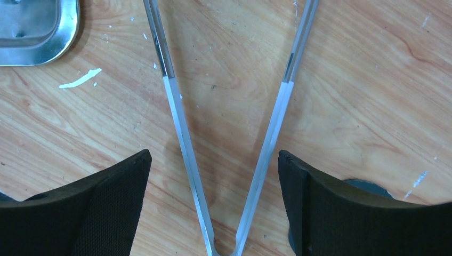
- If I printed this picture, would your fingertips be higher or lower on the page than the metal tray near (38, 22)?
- The fingertips are lower in the picture.
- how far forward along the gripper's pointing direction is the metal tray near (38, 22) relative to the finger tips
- About 2.9 in, forward only.
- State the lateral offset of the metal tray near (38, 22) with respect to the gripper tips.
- Roughly 4.8 in left for the metal tray near (38, 22).
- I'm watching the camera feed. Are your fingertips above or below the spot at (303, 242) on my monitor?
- In the picture, the fingertips are above the spot at (303, 242).
